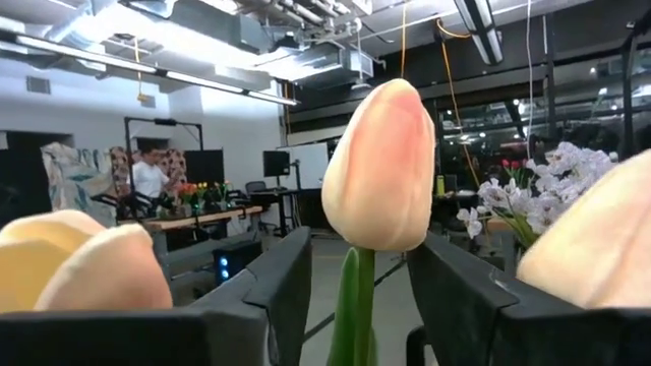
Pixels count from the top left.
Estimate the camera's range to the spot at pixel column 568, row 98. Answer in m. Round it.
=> 4.2
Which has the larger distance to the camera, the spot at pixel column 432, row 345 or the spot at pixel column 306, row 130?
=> spot at pixel column 306, row 130
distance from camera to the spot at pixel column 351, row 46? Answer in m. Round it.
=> 4.7
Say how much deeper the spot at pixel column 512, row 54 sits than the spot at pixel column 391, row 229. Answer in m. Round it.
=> 4.4
